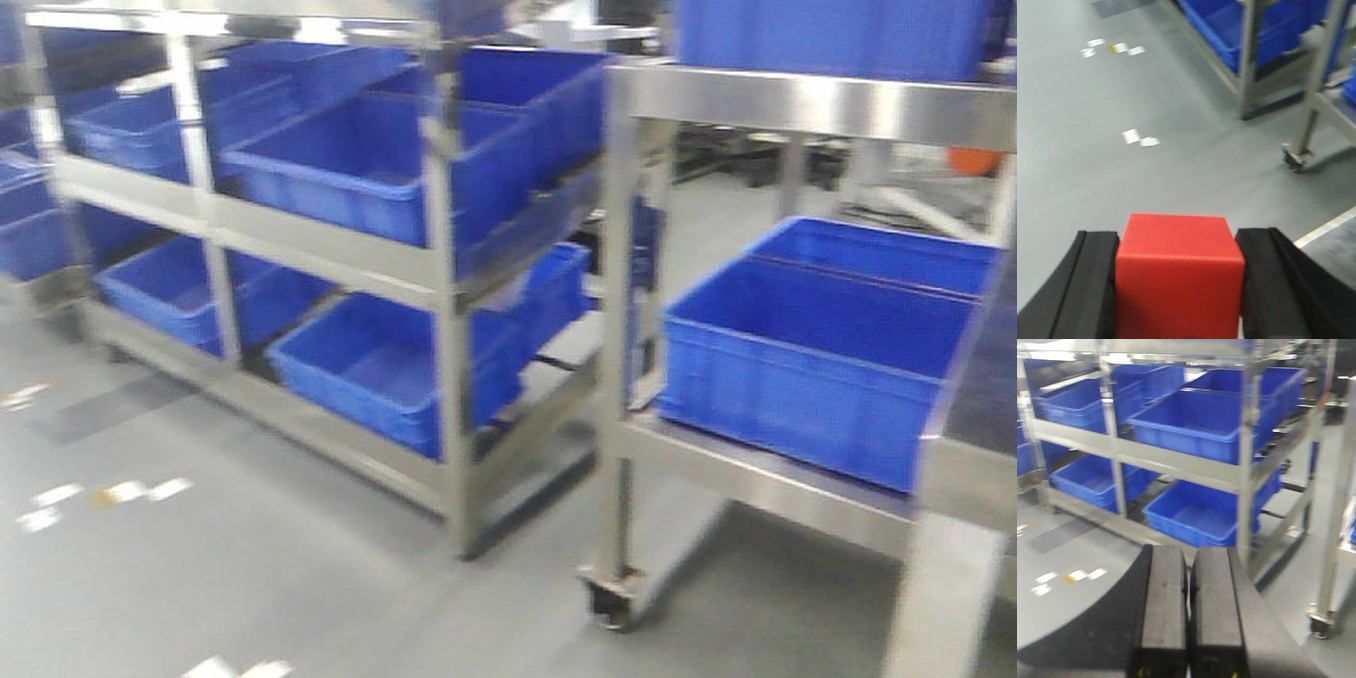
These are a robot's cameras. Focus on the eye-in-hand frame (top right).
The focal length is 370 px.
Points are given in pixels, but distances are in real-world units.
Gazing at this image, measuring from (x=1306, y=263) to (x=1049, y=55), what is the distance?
2059mm

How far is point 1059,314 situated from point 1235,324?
0.05 m

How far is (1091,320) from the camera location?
7.9 cm

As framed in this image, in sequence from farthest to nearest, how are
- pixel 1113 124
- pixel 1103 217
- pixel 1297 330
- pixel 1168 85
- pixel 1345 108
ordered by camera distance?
pixel 1168 85 > pixel 1113 124 > pixel 1103 217 > pixel 1345 108 > pixel 1297 330

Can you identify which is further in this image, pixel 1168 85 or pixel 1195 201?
pixel 1168 85

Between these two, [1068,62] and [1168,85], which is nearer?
[1168,85]

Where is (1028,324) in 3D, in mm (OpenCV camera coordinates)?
(-32, 32, 77)

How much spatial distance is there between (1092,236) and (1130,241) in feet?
0.04

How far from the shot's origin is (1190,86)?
1.53 meters

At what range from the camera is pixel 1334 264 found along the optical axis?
423mm

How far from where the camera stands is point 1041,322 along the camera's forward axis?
0.08 meters

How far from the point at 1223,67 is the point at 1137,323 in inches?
61.45

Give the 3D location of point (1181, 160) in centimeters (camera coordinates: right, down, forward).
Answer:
(-1.6, -3.0, 118.2)

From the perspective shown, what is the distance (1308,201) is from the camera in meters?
1.12

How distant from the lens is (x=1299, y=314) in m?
0.09

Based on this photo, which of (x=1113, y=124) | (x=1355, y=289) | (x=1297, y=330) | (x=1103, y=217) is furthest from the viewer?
(x=1113, y=124)

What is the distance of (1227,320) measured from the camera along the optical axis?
10.7cm

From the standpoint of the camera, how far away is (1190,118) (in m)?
1.30

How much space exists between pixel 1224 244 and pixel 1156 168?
1088 millimetres

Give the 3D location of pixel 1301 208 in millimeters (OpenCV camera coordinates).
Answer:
(349, 118, 1145)

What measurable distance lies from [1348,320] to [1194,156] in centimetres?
111.6

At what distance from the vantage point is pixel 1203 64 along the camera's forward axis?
180.5 centimetres
